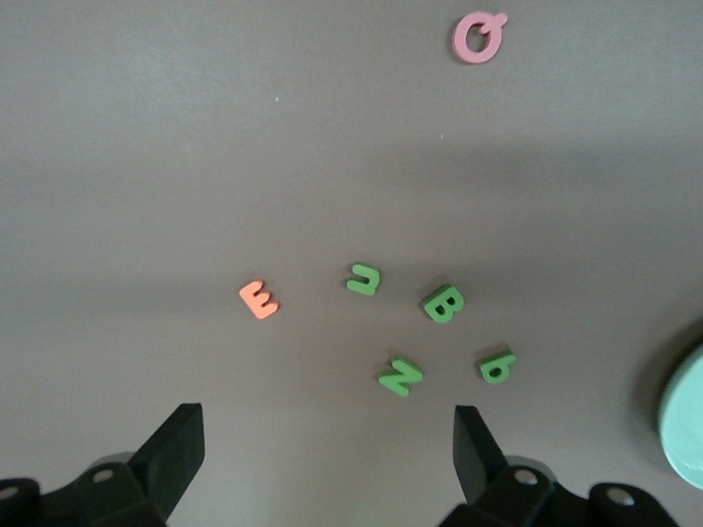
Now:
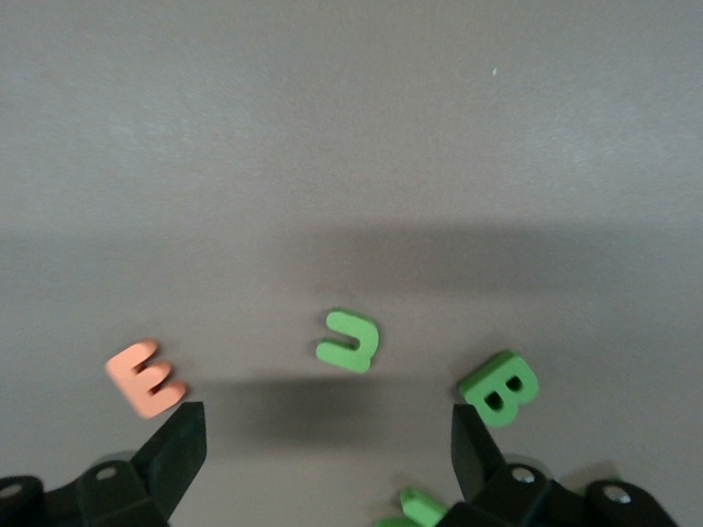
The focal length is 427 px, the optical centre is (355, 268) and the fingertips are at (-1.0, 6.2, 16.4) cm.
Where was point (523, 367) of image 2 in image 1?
[455, 292]
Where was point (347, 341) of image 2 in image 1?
[362, 279]
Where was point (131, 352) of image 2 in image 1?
[250, 286]
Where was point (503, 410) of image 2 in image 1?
[445, 314]
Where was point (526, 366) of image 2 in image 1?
[457, 292]
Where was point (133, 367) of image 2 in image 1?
[252, 293]
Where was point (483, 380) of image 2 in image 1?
[434, 299]
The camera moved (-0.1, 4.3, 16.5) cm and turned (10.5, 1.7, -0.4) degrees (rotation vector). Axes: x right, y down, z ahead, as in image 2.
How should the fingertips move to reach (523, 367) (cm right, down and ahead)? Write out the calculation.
Same point in image 1: (455, 292)
Lens distortion: small
With the camera's turn undone = (455, 292) rotated by (-10.5, -1.7, 0.4) degrees = (444, 372)
Disparity in x = 444 - 523 = -79 px
Pixels from centre = 444 - 355 = 89 px
Depth = (focal length · move right - pixels from centre · move ahead) / disparity = (427 · (-0.1) - 89 · 16.5) / (-79) = (-42.7 - 1468.5) / (-79) = -1511.2 / (-79) = 19.1 cm
Right of the camera = (x - centre x) · depth / focal length = (523 - 355) · 19.1 / 427 = 7.5 cm
Down from the camera = (y - centre y) · depth / focal length = (367 - 268) · 19.1 / 427 = 4.4 cm
Offset = (right, down, depth) - fingertips = (7.5, 4.4, 19.1) - (-1.0, 6.2, 16.4) = (8.5, -1.8, 2.7) cm
If I closed now, would that point be between the fingertips? no
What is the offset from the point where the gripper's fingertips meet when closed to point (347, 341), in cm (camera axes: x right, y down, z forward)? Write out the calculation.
Same point in image 1: (362, 279)
Lens distortion: small
With the camera's turn undone = (362, 279) rotated by (-10.5, -1.7, 0.4) degrees = (349, 359)
Disparity in y = 359 - 341 = 18 px
Pixels from centre = 359 - 268 = 91 px
Depth = (focal length · move down - pixels from centre · move ahead) / disparity = (427 · 4.3 - 91 · 16.5) / 18 = (1836.1 - 1501.5) / 18 = 334.6 / 18 = 18.6 cm
Right of the camera = (x - centre x) · depth / focal length = (347 - 355) · 18.6 / 427 = -0.3 cm
Down from the camera = (y - centre y) · depth / focal length = (341 - 268) · 18.6 / 427 = 3.2 cm
Offset = (right, down, depth) - fingertips = (-0.3, 3.2, 18.6) - (-1.0, 6.2, 16.4) = (0.7, -3.0, 2.2) cm
If I closed now, would that point be between the fingertips? no
